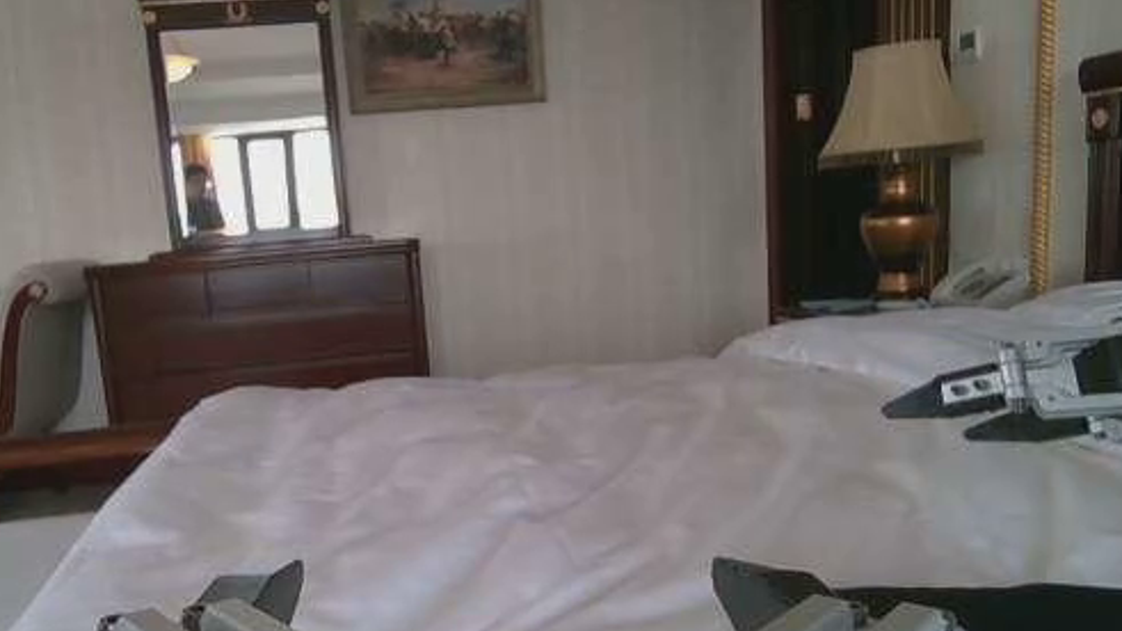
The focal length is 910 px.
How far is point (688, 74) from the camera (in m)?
3.80
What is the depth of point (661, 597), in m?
0.71
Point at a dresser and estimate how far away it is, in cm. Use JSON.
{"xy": [195, 325], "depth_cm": 317.7}
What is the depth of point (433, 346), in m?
3.81
